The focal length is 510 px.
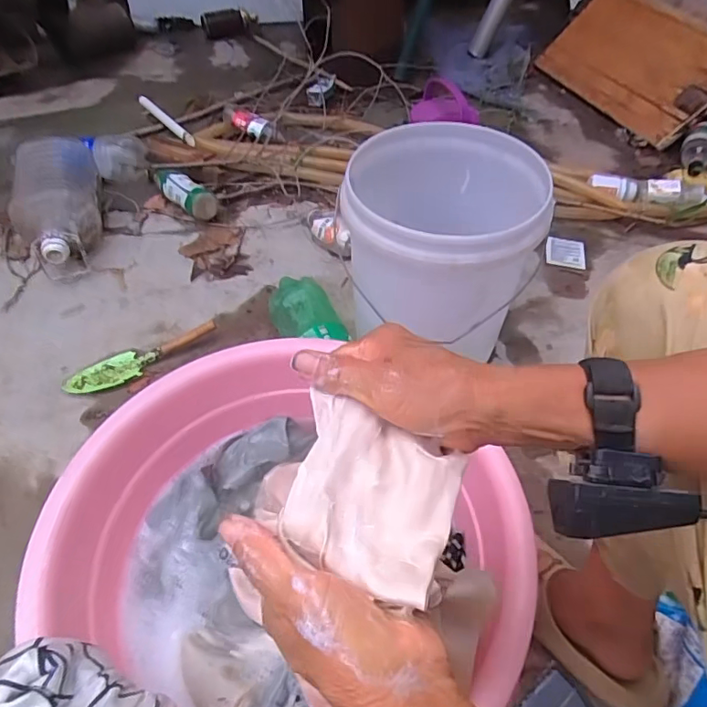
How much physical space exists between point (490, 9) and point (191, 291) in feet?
4.737

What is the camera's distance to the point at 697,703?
531mm

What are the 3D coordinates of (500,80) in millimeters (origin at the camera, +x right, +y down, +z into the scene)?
(467, -869, 1625)

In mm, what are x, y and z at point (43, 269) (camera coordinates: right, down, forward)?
(-616, -166, 1013)

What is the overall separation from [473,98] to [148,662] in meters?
1.632

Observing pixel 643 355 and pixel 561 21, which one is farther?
pixel 561 21

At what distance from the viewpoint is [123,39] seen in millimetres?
1629

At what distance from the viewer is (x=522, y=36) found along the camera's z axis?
185.3 centimetres

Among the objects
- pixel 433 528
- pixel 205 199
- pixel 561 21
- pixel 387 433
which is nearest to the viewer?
pixel 433 528

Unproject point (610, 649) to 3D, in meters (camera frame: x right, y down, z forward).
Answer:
(0.268, 0.308, 0.531)

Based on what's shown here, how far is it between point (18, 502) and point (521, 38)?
204.2cm

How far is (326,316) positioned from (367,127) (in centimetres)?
69.7

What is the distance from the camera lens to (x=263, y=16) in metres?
1.936

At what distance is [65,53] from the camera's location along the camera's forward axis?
65.87 inches

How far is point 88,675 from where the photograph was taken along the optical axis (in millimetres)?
408

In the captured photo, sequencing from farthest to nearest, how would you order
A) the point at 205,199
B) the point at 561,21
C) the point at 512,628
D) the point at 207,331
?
the point at 561,21 → the point at 205,199 → the point at 207,331 → the point at 512,628

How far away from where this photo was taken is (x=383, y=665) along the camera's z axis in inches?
9.17

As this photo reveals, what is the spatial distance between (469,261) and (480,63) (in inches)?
55.76

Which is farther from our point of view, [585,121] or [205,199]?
[585,121]

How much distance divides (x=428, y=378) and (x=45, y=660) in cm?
36.9

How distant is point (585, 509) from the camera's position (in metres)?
0.263

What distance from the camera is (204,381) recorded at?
24.87 inches
